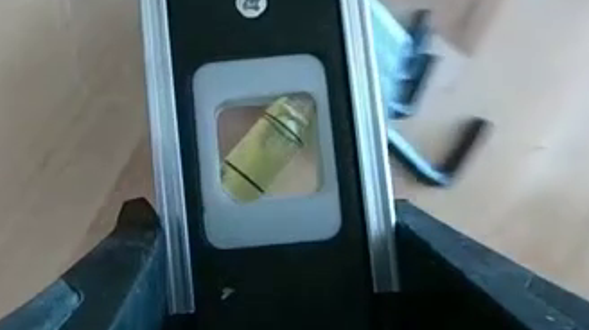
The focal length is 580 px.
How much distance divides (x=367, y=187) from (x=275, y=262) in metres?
0.02

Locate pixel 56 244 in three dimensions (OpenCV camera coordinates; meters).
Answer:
(-0.066, 0.022, 0.156)

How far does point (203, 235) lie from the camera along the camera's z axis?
0.09 metres

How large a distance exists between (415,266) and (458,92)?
0.13m

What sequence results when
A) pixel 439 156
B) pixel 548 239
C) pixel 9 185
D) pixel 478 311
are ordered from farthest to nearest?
pixel 548 239
pixel 439 156
pixel 9 185
pixel 478 311

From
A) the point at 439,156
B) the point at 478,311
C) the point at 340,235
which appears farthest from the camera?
the point at 439,156

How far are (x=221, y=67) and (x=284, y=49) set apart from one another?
0.035ft

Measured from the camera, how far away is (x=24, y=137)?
148mm

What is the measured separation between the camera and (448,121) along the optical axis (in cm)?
20.9

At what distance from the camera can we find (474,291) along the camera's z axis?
74 millimetres

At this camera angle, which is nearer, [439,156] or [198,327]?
[198,327]

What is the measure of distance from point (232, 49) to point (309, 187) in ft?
0.09

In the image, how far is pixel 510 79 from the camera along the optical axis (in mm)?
219

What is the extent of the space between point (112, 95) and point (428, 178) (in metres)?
0.11

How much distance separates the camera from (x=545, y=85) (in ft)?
0.74

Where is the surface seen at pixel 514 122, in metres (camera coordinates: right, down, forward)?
(0.080, -0.016, 0.223)

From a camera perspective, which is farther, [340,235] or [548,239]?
[548,239]

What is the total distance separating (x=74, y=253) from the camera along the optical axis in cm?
15.8

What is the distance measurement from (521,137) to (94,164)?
0.507 ft

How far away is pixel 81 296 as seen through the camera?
0.07m

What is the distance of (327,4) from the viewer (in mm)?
97

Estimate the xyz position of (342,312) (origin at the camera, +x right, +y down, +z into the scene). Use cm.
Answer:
(0.7, 2.3, 9.2)

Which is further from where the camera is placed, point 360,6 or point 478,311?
point 360,6
